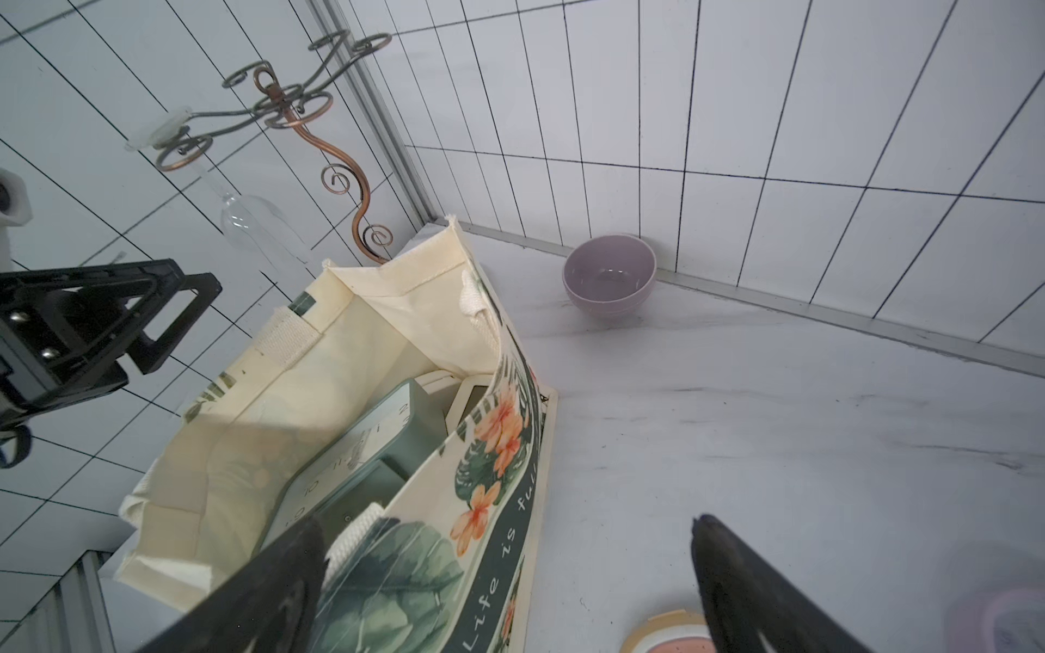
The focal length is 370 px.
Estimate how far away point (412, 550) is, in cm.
16.4
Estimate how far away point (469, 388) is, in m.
0.350
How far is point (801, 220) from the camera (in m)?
0.381
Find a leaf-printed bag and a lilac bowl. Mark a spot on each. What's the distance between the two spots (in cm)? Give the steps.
Leaf-printed bag: at (430, 588), depth ≈ 18.1 cm
Lilac bowl: at (611, 268), depth ≈ 50.5 cm
Gap across the image ≈ 26.5 cm
Depth gap = 50.5 − 18.1 = 32.4 cm
Straight-line distance = √(gap across the image² + depth gap²) = √(26.5² + 32.4²) = 41.9 cm
